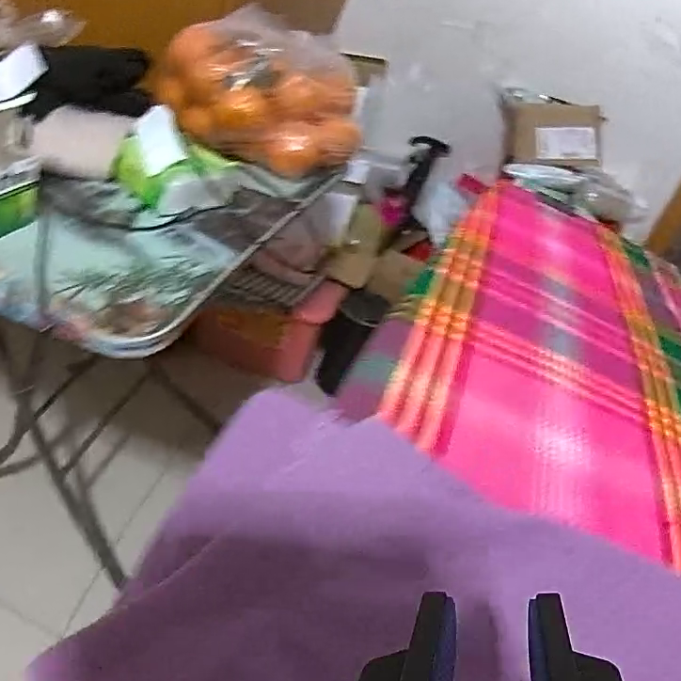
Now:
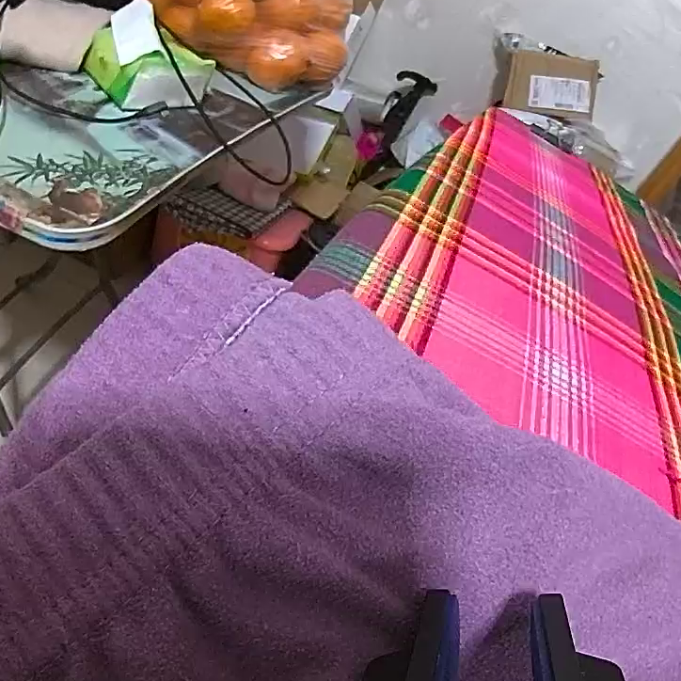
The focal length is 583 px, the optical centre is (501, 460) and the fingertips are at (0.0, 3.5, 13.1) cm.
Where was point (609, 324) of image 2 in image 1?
[609, 390]
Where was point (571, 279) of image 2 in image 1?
[574, 353]
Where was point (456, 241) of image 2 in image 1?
[467, 335]
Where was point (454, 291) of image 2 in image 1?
[468, 384]
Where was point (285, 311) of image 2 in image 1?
[330, 437]
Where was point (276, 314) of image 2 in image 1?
[323, 441]
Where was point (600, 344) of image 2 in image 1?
[601, 411]
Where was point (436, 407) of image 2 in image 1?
[453, 499]
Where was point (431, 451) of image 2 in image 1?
[446, 532]
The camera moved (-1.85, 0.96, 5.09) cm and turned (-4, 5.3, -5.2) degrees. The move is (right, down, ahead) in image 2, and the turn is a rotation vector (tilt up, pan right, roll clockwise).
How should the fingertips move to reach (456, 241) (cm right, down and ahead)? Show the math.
In image 1: (467, 335)
Lens distortion: too large to triangulate
Depth ≈ 25.9 cm
Right of the camera ≈ -2.1 cm
Down from the camera ≈ -10.3 cm
Offset = (right, down, depth) − fingertips = (-2.1, -10.3, 25.9) − (0.0, 3.5, 13.1) = (-2.1, -13.8, 12.8) cm
If I closed now, would that point be between the fingertips? no
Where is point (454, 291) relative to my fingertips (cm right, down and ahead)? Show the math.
In image 1: (468, 384)
Lens distortion: too large to triangulate
Depth ≈ 22.8 cm
Right of the camera ≈ -1.9 cm
Down from the camera ≈ -6.8 cm
Offset = (right, down, depth) − fingertips = (-1.9, -6.8, 22.8) − (0.0, 3.5, 13.1) = (-1.9, -10.3, 9.7) cm
If I closed now, would that point be between the fingertips? no
